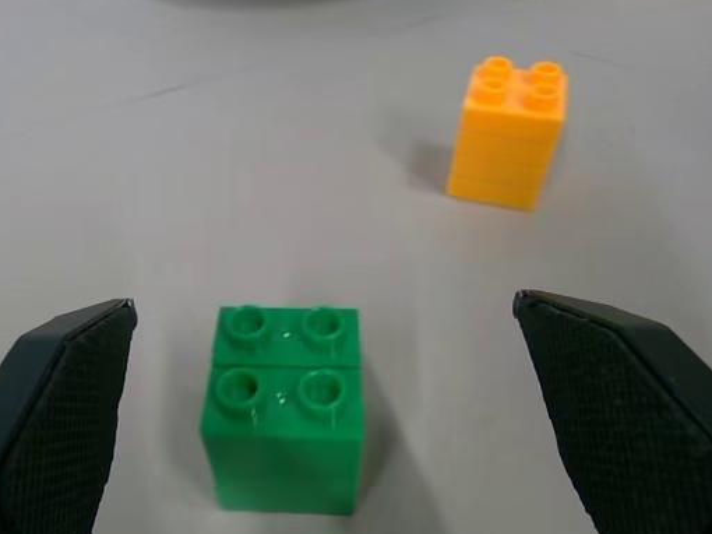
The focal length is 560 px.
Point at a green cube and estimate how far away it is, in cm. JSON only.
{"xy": [282, 421], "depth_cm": 10.9}
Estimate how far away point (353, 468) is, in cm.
11.4
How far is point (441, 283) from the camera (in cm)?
17.1
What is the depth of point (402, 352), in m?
0.152
